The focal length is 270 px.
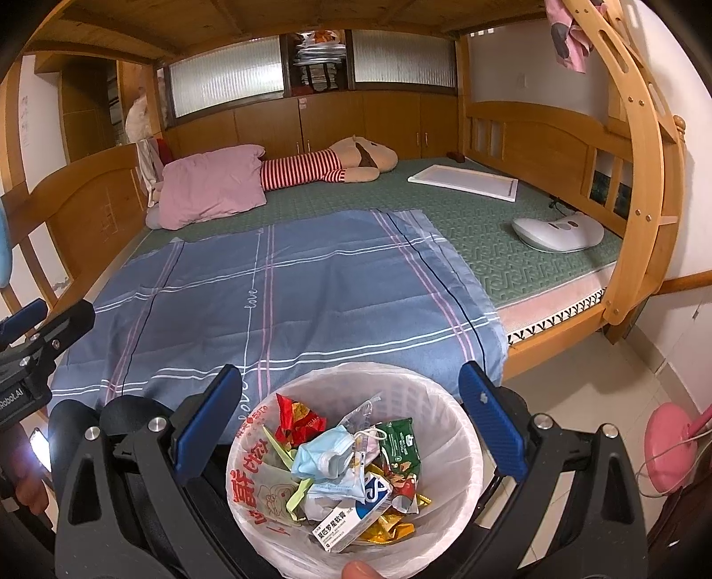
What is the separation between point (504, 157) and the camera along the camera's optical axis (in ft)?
4.13

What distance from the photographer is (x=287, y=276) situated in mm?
614

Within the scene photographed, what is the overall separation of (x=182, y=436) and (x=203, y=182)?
48.63 inches

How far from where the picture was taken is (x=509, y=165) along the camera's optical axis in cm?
123.8

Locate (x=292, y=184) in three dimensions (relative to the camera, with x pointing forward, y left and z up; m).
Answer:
(1.228, 0.292, 0.500)

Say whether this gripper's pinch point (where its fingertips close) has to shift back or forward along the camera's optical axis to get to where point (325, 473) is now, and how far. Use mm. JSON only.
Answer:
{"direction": "forward", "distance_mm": 128}

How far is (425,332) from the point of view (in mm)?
450

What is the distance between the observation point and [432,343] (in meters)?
0.43

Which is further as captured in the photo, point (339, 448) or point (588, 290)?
point (588, 290)

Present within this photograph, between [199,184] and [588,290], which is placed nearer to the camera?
[588,290]

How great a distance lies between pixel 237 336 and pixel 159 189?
1.10 meters

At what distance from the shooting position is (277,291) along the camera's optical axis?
574 millimetres

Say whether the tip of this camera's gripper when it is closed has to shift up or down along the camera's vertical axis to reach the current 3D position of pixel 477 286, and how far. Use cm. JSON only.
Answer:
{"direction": "up", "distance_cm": 4.2}

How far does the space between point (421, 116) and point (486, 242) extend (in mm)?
1270

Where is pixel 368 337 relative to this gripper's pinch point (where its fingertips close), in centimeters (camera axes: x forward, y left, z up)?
(32.1, -2.4, -4.4)

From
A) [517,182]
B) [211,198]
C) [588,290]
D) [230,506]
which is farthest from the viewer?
[517,182]

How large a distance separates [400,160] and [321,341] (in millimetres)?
1477

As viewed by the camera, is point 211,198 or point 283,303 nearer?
point 283,303

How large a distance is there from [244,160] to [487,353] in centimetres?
123.2

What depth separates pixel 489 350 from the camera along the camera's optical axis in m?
0.42

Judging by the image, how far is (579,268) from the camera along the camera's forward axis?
21.77 inches

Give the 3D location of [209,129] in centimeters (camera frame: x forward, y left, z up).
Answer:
(125.5, 84.6, 94.1)

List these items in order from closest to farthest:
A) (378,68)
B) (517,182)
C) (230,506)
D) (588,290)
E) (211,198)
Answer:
(230,506), (588,290), (211,198), (517,182), (378,68)

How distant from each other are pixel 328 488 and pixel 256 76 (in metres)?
1.86

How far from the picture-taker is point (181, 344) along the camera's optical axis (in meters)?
0.45

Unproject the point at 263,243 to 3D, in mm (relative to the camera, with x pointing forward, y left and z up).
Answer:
(762, 262, 131)

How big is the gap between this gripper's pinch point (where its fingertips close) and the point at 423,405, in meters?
0.24
